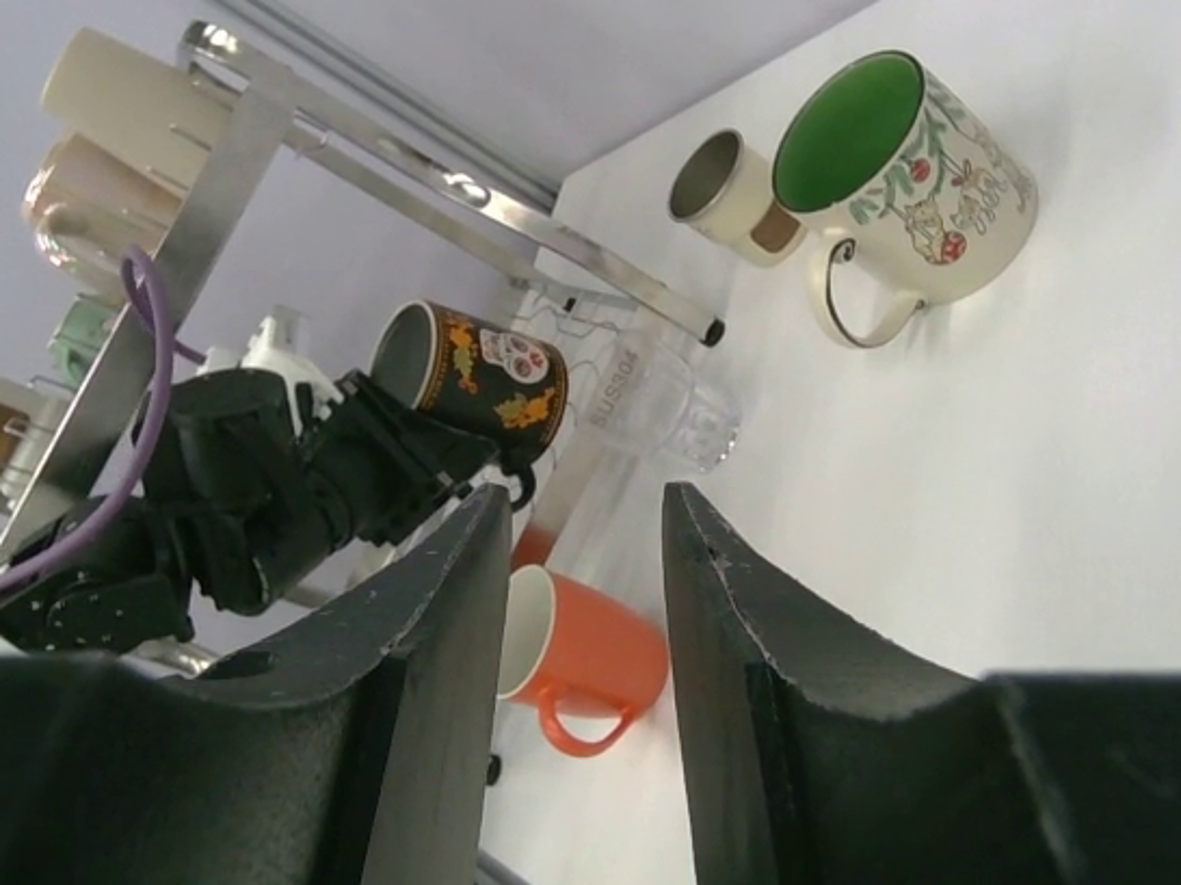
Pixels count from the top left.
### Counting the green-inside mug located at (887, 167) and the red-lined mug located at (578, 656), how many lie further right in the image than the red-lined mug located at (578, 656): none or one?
one

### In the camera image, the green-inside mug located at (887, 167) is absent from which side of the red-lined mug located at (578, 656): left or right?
left

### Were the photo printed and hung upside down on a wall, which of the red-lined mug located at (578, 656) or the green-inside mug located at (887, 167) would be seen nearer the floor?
the green-inside mug

